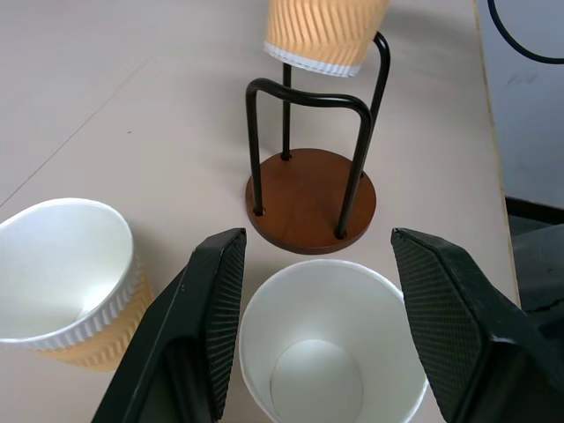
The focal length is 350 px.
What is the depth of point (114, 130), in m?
0.34
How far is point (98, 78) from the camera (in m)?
0.39
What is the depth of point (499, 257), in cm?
25.4
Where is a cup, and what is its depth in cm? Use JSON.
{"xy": [77, 295], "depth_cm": 21.4}
